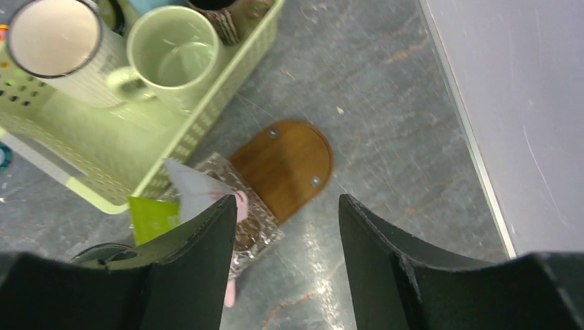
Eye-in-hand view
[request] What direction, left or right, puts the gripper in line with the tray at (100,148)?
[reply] Left.
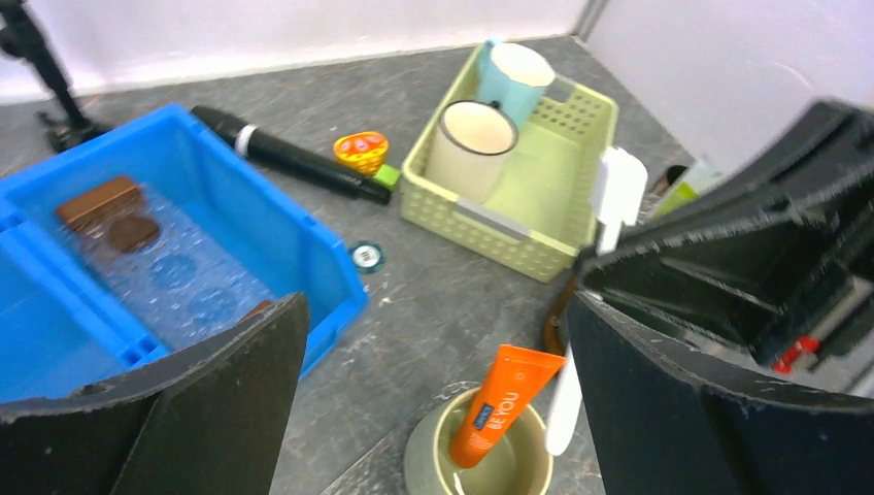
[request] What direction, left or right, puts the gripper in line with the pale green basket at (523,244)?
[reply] Right.
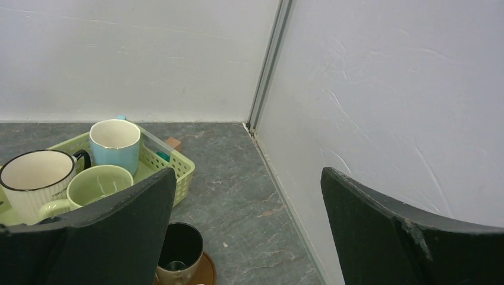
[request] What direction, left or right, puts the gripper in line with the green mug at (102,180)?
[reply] Left.
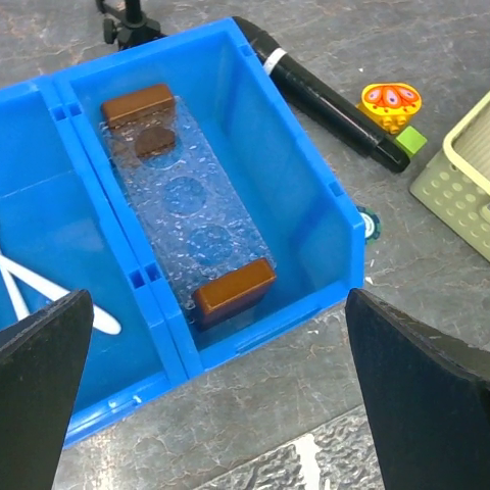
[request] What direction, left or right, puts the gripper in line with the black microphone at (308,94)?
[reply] Right.
